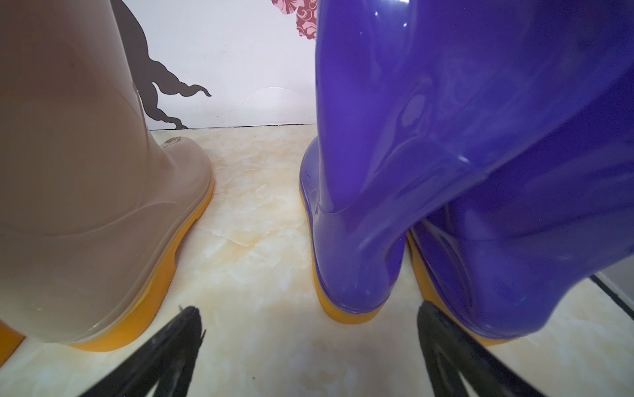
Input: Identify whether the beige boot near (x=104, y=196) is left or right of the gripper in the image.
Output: left
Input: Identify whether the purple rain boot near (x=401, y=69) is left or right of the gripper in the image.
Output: right
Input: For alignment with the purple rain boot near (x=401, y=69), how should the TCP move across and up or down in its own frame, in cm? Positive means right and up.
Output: 3.6, 8.8
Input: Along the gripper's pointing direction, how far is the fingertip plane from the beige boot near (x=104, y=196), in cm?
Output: 7.1
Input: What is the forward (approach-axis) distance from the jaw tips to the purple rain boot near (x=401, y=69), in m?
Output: 0.037
